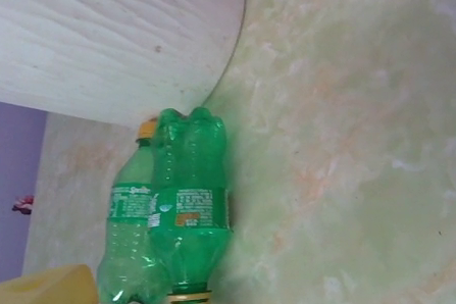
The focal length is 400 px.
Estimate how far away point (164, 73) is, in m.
0.348
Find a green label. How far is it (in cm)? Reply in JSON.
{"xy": [130, 196], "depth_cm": 33.4}
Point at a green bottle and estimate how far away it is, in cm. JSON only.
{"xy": [191, 232], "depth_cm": 28.8}
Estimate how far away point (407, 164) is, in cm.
23.6
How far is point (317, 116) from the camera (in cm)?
29.2
